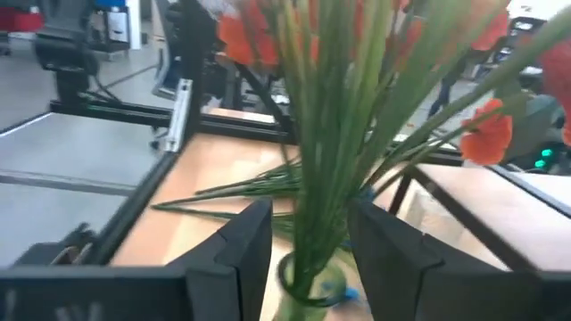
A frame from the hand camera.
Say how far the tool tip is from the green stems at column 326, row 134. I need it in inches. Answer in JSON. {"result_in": 1.1}
